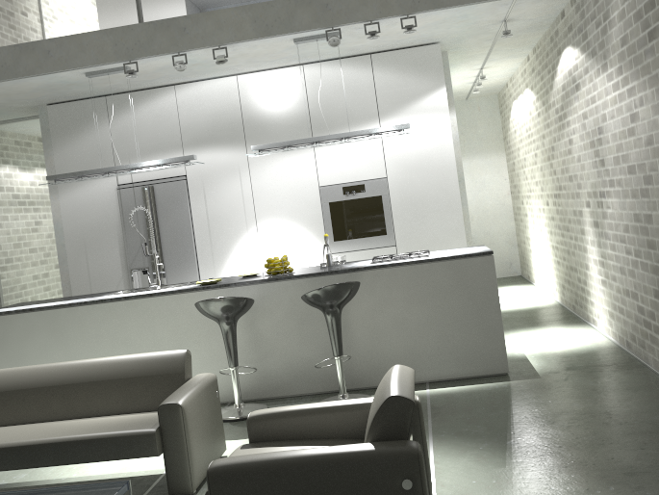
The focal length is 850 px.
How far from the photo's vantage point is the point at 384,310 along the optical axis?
6.84 meters

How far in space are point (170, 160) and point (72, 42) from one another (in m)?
1.34

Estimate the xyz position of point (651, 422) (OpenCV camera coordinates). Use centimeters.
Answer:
(186, 101, 504)

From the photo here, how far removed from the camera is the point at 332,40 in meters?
7.17

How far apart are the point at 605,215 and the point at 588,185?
62 cm

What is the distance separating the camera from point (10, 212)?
385 inches

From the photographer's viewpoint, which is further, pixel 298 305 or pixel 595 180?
pixel 595 180

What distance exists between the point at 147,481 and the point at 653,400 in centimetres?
319

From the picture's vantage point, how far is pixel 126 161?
8.93m

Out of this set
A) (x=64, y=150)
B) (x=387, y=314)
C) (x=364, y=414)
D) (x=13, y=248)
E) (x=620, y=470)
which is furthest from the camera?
(x=13, y=248)

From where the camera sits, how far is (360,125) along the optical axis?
867cm

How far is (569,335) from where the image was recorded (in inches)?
321

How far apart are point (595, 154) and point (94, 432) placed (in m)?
4.76

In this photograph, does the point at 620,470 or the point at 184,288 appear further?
the point at 184,288

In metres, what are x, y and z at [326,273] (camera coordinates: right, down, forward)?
(-0.02, 0.20, 6.87)

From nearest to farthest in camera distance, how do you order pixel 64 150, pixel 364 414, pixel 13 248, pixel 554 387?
pixel 364 414 < pixel 554 387 < pixel 64 150 < pixel 13 248

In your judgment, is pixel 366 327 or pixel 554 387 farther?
pixel 366 327

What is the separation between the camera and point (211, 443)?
508 cm

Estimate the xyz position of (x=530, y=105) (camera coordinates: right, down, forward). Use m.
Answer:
(2.48, -1.76, 10.60)

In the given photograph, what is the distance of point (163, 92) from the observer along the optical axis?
8.86m

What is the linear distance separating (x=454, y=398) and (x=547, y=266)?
523cm

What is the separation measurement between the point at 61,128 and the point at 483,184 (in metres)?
7.51

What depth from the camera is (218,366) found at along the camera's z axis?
700 cm
